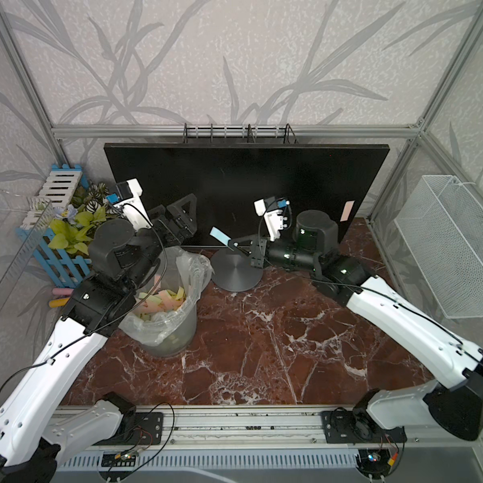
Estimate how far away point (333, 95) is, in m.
0.907
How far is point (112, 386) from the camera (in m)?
0.821
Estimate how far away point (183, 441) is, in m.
0.743
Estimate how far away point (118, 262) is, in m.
0.439
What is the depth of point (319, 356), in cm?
87.2
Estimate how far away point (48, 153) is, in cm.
97.8
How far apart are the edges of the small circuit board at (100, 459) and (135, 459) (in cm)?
8.3
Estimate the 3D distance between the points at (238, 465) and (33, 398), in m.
0.542
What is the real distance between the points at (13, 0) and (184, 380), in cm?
106.0
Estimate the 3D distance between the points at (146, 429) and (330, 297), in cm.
57.3
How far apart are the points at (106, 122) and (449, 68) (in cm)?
102.0
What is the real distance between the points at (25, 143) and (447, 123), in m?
1.246
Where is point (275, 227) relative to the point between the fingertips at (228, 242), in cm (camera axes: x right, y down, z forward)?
9.8, -3.2, -4.5
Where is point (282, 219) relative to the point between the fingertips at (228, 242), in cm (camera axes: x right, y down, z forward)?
11.2, -4.9, -4.6
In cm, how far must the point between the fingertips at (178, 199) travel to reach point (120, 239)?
20.7
